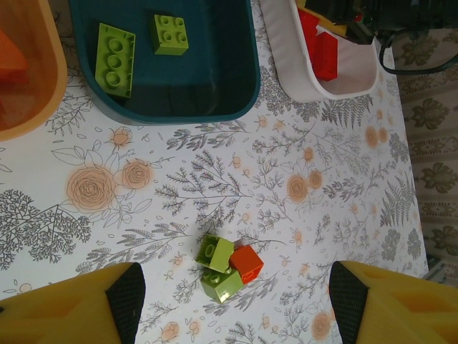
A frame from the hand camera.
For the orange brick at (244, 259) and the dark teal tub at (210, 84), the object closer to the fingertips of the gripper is the orange brick.
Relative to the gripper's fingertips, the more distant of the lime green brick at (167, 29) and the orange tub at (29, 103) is the lime green brick.
